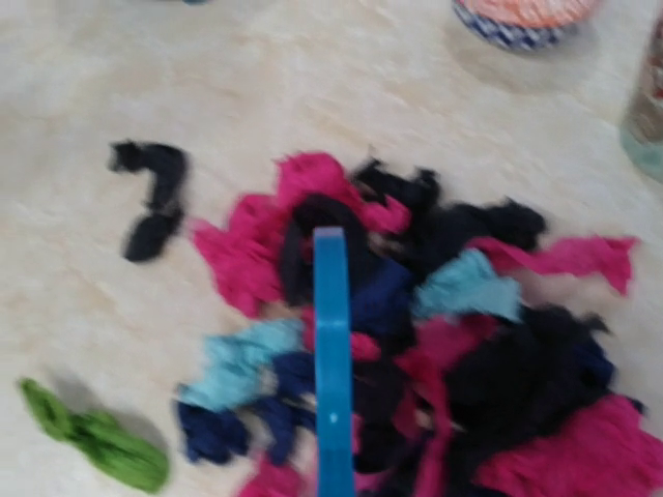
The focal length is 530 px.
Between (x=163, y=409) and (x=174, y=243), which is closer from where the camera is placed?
(x=163, y=409)

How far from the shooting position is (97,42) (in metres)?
0.445

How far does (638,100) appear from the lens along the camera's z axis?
0.285 meters

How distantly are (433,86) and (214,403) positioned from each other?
25.8 centimetres

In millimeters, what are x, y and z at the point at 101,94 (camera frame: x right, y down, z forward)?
(-189, -129, 414)

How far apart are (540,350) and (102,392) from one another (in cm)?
25.1

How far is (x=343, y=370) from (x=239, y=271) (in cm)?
18.5

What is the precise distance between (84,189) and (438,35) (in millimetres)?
294

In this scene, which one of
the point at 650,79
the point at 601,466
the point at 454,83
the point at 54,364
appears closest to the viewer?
the point at 601,466

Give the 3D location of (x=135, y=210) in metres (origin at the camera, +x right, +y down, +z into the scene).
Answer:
(-0.134, -0.027, 0.358)

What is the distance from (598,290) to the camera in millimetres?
287

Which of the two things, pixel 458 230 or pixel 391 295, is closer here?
pixel 391 295

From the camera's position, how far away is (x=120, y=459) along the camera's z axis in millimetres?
274

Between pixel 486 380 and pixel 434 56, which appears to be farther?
pixel 434 56

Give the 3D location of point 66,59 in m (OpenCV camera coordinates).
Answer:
(-0.240, -0.175, 0.443)

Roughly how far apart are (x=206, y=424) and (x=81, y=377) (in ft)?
0.332

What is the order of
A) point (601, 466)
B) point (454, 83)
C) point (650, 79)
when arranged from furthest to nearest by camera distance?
1. point (454, 83)
2. point (650, 79)
3. point (601, 466)

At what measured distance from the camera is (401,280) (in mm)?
279

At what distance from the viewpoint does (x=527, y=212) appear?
0.938ft

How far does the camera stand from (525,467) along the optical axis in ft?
0.694

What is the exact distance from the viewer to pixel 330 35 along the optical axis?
401 millimetres

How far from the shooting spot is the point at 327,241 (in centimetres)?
13.4

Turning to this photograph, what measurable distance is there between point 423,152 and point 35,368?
0.294 meters
